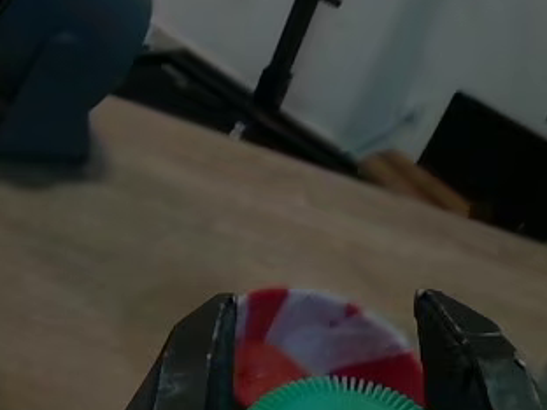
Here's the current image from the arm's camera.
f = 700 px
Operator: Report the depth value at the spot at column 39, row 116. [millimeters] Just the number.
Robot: 509
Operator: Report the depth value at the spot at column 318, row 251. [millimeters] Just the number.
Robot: 584
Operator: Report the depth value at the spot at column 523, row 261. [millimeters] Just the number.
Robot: 724
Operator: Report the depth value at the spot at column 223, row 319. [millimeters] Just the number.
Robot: 93
